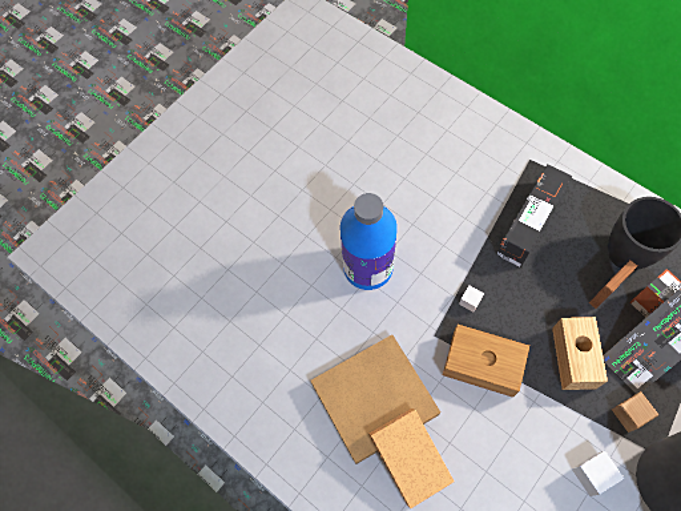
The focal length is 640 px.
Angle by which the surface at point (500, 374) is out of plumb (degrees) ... 90 deg
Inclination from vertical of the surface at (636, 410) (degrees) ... 89 deg
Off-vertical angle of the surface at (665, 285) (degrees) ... 90 deg
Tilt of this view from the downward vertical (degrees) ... 24 deg
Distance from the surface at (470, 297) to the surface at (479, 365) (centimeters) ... 8.5 cm
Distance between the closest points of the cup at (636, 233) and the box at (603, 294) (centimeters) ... 0.7 cm
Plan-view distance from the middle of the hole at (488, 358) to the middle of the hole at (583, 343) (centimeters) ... 10.5 cm
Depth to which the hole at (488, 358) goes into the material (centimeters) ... 0.6 cm
